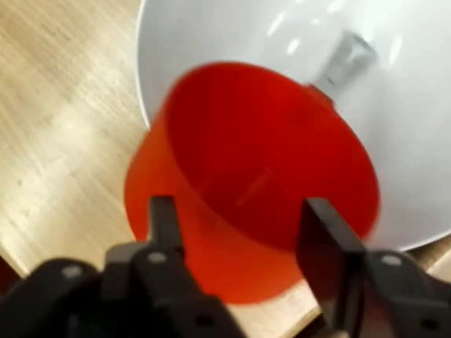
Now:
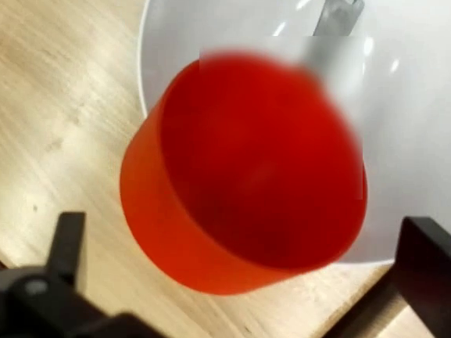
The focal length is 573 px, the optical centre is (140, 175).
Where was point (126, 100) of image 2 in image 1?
[119, 82]
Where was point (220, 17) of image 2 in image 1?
[219, 3]
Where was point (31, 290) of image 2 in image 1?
on the gripper
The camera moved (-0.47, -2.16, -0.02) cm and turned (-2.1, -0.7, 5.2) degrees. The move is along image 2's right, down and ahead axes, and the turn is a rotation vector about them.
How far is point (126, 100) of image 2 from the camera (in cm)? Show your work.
Same point in image 1: (119, 82)
Lens distortion: small
Corrected for the turn = (119, 82) rotated by (2.1, 0.7, -5.2) degrees = (117, 62)
Parallax in y = 62 - 100 = -38 px
Pixels from centre = 62 - 175 = -113 px
Depth = (focal length × move down - pixels from centre × move ahead) / parallax = (573 × (-2.16) - (-113) × (-0.02)) / (-38) = (-1237.68 - 2.26) / (-38) = -1239.94 / (-38) = 32.6 cm
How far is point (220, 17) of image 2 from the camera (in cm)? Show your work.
Same point in image 1: (219, 3)
Lens distortion: small
Corrected for the turn = (219, 3) rotated by (2.1, 0.7, -5.2) degrees = (210, -27)
Parallax in y = -27 - 17 = -44 px
Pixels from centre = -27 - 175 = -202 px
Depth = (focal length × move down - pixels from centre × move ahead) / parallax = (573 × (-2.16) - (-202) × (-0.02)) / (-44) = (-1237.68 - 4.04) / (-44) = -1241.72 / (-44) = 28.2 cm
